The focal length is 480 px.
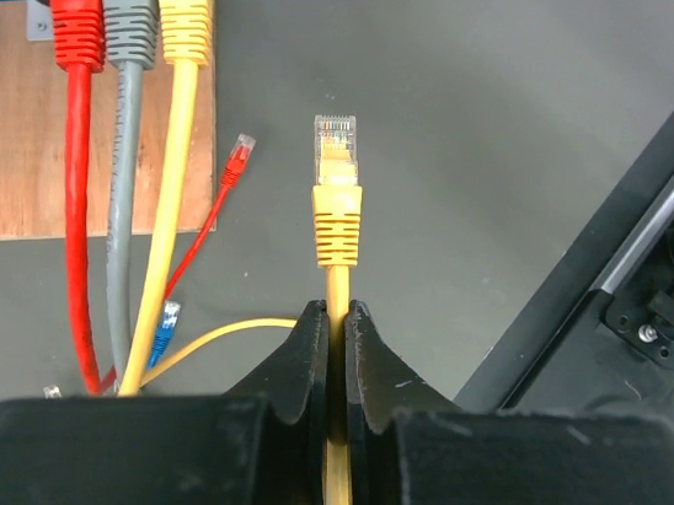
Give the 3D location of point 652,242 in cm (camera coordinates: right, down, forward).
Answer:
(26.1, -0.8, 39.5)

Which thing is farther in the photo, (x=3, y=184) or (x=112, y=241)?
(x=3, y=184)

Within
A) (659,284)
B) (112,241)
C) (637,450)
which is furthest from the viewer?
(659,284)

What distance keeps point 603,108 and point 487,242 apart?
0.528ft

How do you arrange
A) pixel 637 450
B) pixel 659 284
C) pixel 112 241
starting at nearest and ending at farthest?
1. pixel 637 450
2. pixel 112 241
3. pixel 659 284

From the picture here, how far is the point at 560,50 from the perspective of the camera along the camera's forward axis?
16.73 inches

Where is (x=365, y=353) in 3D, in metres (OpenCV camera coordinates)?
(0.006, 0.021, 0.100)

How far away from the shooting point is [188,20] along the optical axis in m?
0.127

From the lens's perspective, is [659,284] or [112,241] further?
[659,284]

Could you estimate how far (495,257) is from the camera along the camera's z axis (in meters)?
0.402

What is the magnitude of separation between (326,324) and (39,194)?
368 mm

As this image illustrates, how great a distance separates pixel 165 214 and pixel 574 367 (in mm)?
366

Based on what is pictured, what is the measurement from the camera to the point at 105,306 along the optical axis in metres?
0.391

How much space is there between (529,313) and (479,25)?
258mm

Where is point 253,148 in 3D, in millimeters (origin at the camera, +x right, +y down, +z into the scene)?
(-71, -89, 409)

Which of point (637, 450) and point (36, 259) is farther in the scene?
point (36, 259)

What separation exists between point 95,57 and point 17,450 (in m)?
0.124

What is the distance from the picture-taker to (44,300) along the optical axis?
0.390 metres

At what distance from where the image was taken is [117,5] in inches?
4.96

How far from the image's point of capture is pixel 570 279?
1.326 feet

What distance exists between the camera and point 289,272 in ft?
1.301

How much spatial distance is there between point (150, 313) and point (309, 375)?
0.067m

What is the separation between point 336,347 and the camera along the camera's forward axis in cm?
10.5
